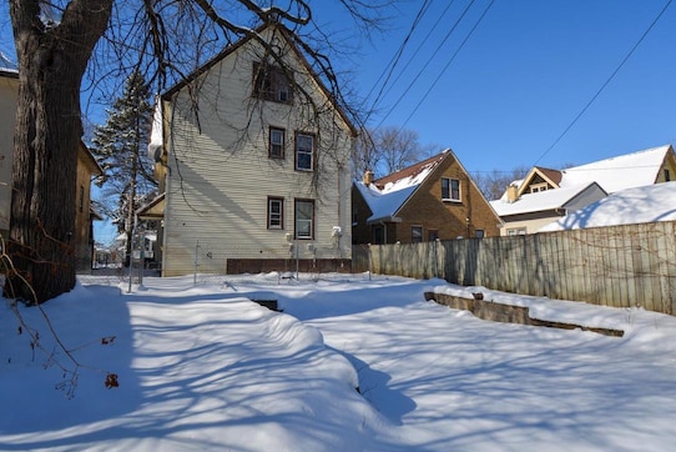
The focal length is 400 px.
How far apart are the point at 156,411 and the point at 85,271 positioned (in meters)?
17.7

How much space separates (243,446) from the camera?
7.22ft

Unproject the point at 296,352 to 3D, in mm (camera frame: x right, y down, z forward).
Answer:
(-396, 1217, 3882)

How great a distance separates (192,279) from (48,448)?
11.8m

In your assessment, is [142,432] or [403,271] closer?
[142,432]

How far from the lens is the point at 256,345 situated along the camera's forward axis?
4.19m

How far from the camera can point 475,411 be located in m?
3.35

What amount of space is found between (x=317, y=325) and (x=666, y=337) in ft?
16.6

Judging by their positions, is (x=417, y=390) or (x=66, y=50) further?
(x=66, y=50)

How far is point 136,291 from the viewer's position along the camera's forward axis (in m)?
8.00

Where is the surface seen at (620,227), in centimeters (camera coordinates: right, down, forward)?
(513, 4, 703)

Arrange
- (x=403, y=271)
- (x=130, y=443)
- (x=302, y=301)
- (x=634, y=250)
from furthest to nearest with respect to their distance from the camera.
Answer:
(x=403, y=271), (x=302, y=301), (x=634, y=250), (x=130, y=443)

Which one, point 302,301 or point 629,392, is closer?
point 629,392

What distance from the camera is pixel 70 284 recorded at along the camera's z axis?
17.9ft

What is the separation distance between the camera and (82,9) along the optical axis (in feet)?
17.8

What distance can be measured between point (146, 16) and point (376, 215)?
1735cm

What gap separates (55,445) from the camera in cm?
224

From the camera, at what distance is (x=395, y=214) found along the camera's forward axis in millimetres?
21520

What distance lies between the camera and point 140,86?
7.74m

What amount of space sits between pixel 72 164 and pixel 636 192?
12.5 m

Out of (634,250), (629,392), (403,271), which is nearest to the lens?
(629,392)

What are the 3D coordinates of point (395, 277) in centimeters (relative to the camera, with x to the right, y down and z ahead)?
(210, 187, 1436)

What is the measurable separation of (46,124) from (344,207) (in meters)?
13.0
